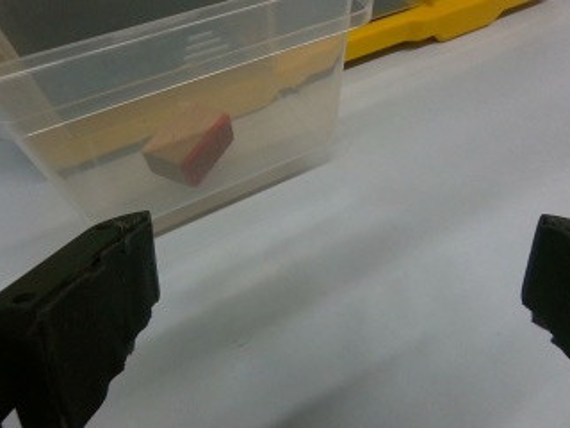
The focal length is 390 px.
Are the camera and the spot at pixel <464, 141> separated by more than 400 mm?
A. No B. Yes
A

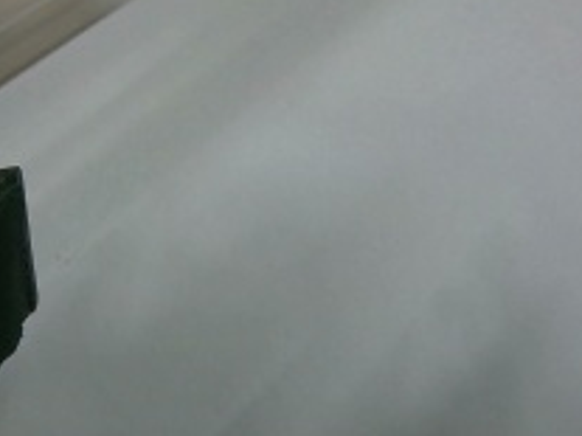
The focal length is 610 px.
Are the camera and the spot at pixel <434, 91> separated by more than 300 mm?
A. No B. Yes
A

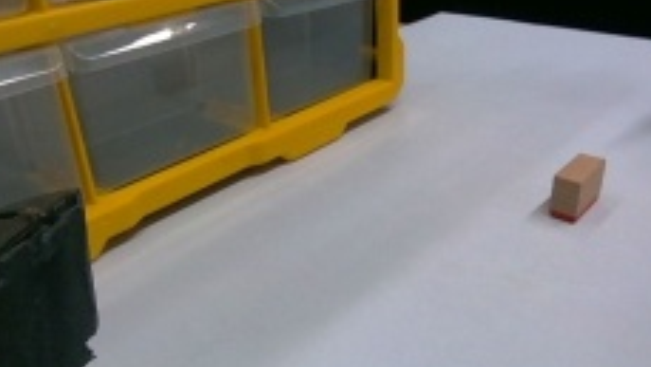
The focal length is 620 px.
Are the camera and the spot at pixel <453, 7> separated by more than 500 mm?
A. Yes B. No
A

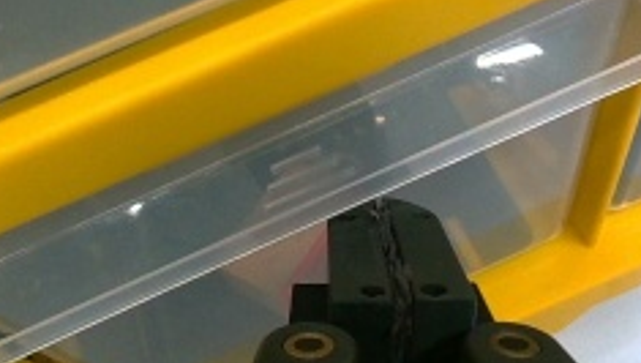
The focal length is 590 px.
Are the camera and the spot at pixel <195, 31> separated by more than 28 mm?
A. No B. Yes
B

